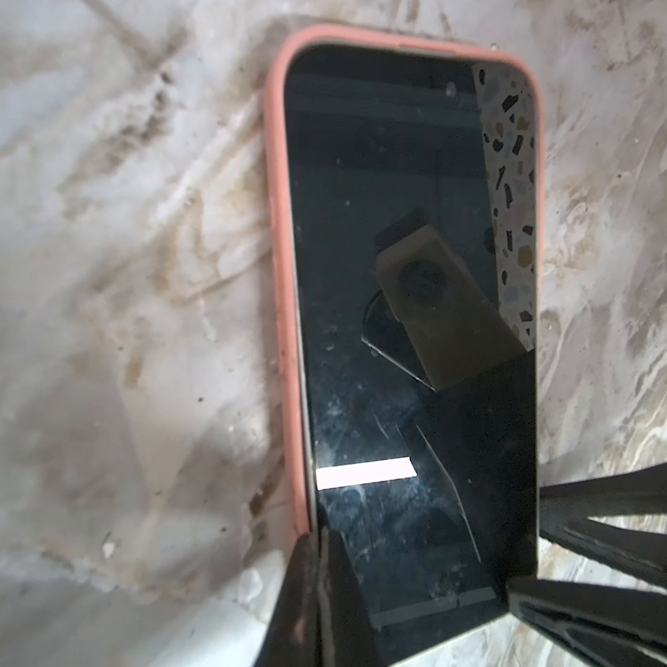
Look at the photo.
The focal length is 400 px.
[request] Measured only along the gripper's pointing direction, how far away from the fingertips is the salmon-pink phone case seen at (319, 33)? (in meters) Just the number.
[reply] 0.044
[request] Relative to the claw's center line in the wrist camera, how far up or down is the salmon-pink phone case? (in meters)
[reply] up 0.103
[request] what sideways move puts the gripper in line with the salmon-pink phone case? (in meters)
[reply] right 0.001
